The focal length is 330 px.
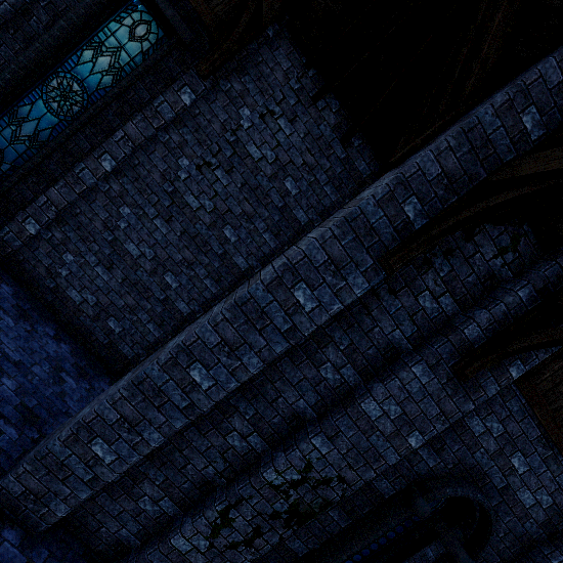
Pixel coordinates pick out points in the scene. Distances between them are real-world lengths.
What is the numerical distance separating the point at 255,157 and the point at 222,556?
644 centimetres

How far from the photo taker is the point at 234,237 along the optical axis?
671 cm

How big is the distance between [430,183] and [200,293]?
4.85 metres

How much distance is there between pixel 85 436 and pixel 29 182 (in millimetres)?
5343

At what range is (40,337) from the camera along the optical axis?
19.8 feet

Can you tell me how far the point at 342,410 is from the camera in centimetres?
398

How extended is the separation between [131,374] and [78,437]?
2.85 feet

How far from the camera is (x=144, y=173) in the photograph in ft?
20.9

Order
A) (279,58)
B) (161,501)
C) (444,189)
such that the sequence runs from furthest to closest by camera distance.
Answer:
(279,58)
(161,501)
(444,189)

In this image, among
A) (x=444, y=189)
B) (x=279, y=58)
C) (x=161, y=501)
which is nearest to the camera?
(x=444, y=189)

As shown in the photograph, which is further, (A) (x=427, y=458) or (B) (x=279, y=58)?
(B) (x=279, y=58)

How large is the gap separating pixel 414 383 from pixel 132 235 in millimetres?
5701

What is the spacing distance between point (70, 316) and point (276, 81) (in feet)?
20.4

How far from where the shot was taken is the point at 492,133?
347cm

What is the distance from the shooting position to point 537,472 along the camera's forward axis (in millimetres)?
4581

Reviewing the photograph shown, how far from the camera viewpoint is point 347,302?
12.1 ft

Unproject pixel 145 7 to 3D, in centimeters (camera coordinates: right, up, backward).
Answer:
(-256, 515, -632)

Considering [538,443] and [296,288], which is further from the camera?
[538,443]

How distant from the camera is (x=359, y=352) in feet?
13.4

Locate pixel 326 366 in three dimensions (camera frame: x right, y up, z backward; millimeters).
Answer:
(558, -1081, -4096)

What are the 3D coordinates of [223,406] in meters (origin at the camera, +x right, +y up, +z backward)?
(-0.74, -1.59, -4.09)

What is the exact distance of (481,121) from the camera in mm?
3442

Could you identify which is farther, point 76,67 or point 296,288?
point 76,67
